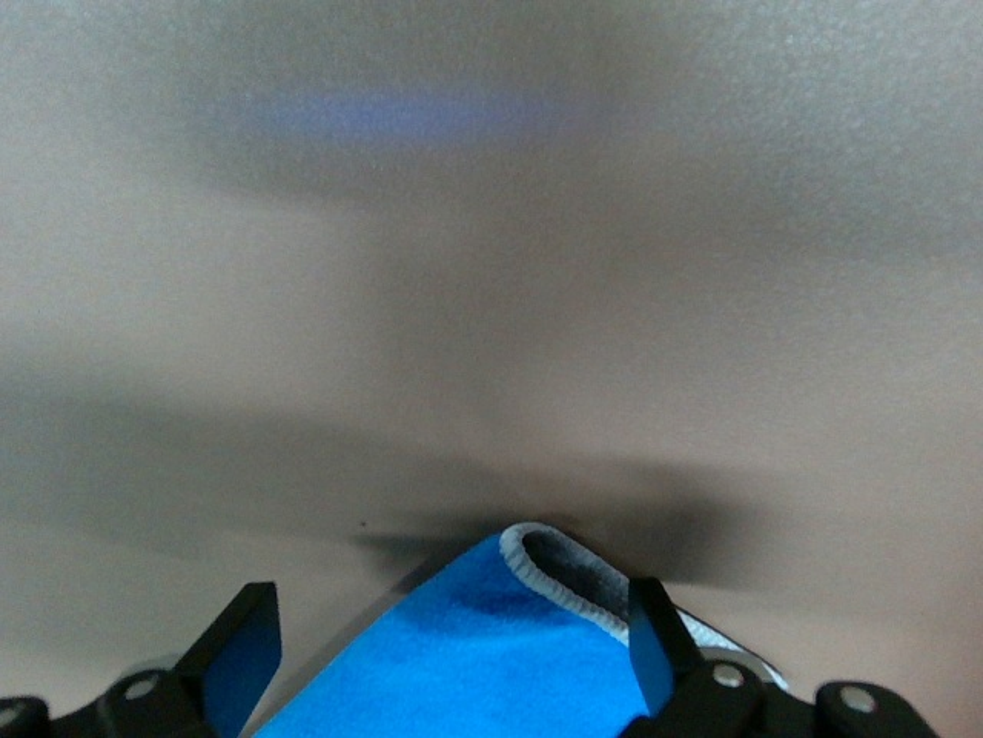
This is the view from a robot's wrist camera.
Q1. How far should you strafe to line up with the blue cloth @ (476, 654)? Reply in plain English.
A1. It comes to 0.6 cm to the right.

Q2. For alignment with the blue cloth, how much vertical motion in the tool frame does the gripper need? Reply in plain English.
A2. Go 1.9 cm down.

